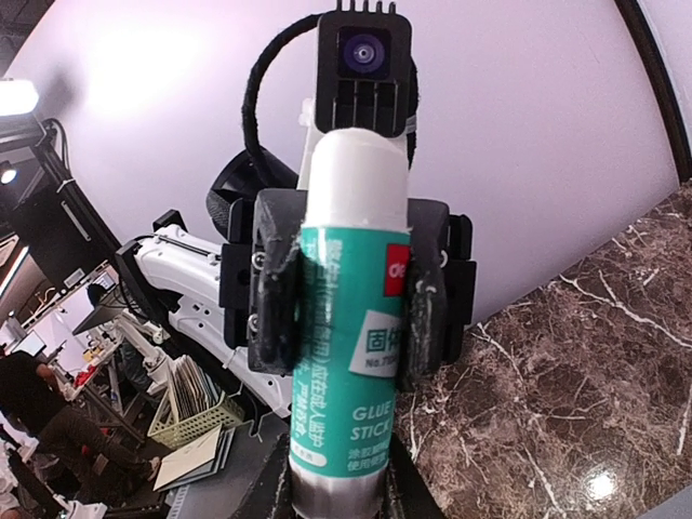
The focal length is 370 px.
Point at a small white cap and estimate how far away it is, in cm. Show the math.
Location: (359, 177)
Edge pixels: (310, 176), (407, 182)
Size in pixels = sqrt((407 - 310)^2 + (182 - 176)^2) = 97 px
True size: about 2.0 cm
Distance = focal length * true size / size in pixels = 370 * 2.0 / 97 = 7.6 cm
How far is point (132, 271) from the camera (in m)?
0.38
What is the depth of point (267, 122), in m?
0.52
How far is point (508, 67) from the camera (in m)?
0.47
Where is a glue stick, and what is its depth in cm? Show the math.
Location: (354, 233)
Edge pixels: (301, 322), (402, 327)
Size in pixels = sqrt((402 - 301)^2 + (327 - 322)^2) = 101 px
True size: about 2.0 cm
Distance = focal length * true size / size in pixels = 370 * 2.0 / 101 = 7.3 cm
